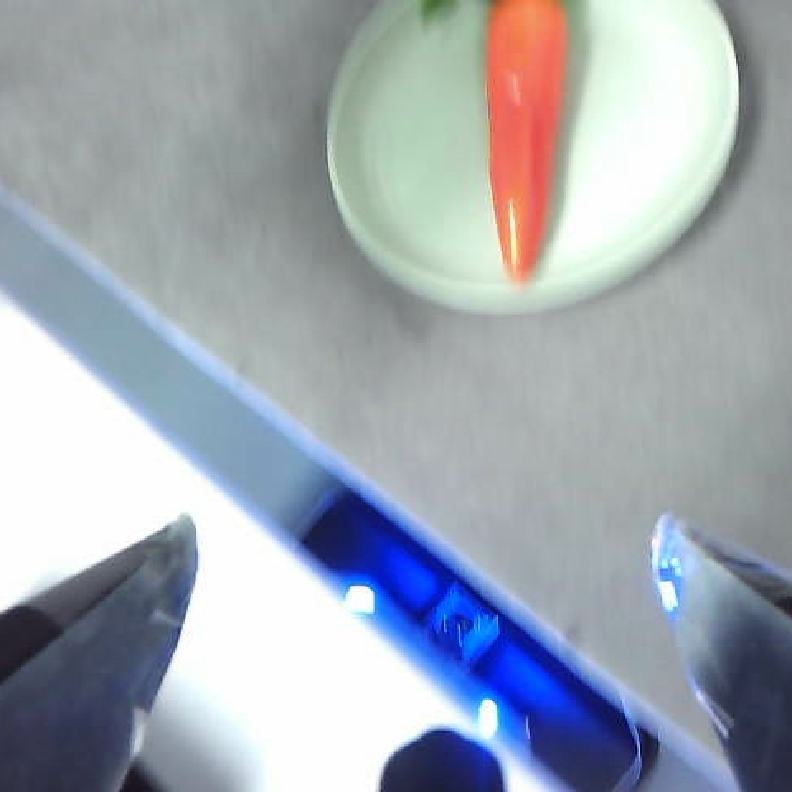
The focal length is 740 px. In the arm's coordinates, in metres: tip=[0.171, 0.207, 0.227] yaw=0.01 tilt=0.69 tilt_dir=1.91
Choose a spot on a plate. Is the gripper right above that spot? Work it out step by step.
Plate: pixel (654, 91)
Where the gripper would land: (547, 577)
Offset right in the picture: about 0.060 m
Offset up in the picture: about 0.229 m
Picture right, in the arm's axes = (cos(yaw), sin(yaw)) = (cos(0.01), sin(0.01)) = (1.000, 0.010)
Picture up, in the arm's axes = (-sin(yaw), cos(yaw)) = (-0.010, 1.000)
Move = offset right * picture right + offset up * picture up = 0.060 * (1.000, 0.010) + 0.229 * (-0.010, 1.000) = (0.058, 0.230) m
New position = tip + move = (0.171, 0.207) + (0.058, 0.230) = (0.229, 0.437) m
Distance to move = sqrt(0.058^2 + 0.230^2) = 0.237 m
Lined up (within 0.02 m)? 0.237 >= 0.02, so no
